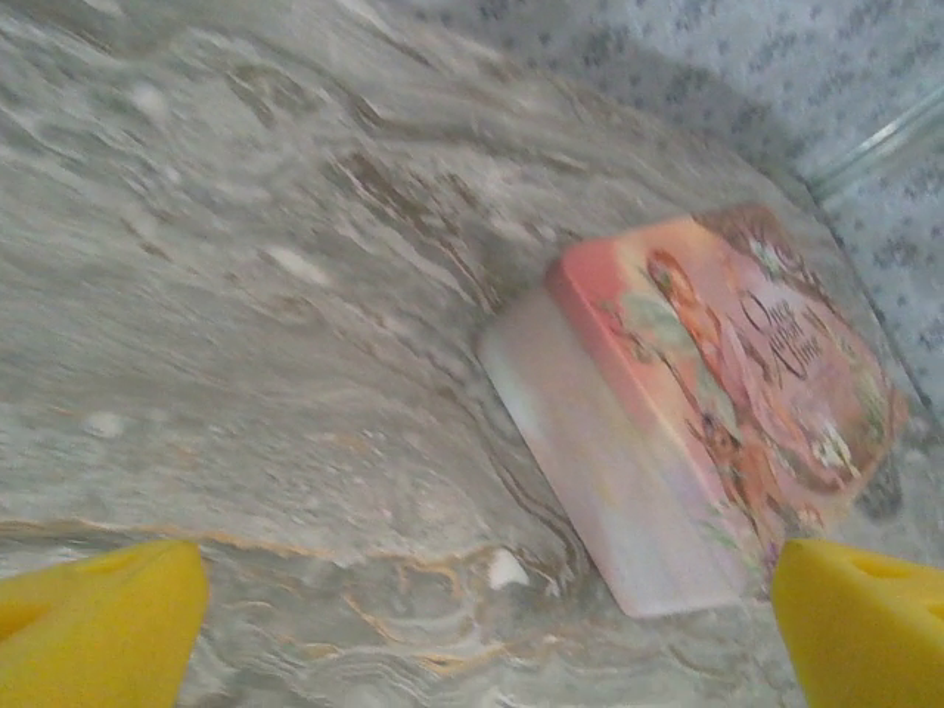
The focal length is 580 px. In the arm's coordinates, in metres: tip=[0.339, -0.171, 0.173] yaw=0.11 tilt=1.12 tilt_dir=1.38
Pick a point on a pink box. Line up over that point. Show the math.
Pink box: pixel (705, 416)
Spot straight below the gripper: (261, 664)
Error right in the image ≈ 0.156 m
Error up in the image ≈ 0.100 m
Image right, in the arm's axes = (cos(yaw), sin(yaw)) = (cos(0.11), sin(0.11)) = (0.994, 0.110)
Image up, in the arm's axes = (-sin(yaw), cos(yaw)) = (-0.110, 0.994)
Move = error right * image right + error up * image up = 0.156 * (0.994, 0.110) + 0.100 * (-0.110, 0.994) = (0.144, 0.117) m
Goal = tip + move = (0.339, -0.171) + (0.144, 0.117) = (0.483, -0.054) m
Length of the move = sqrt(0.144^2 + 0.117^2) = 0.186 m
Lined up before moving (within 0.02 m)? 0.186 >= 0.02, so no
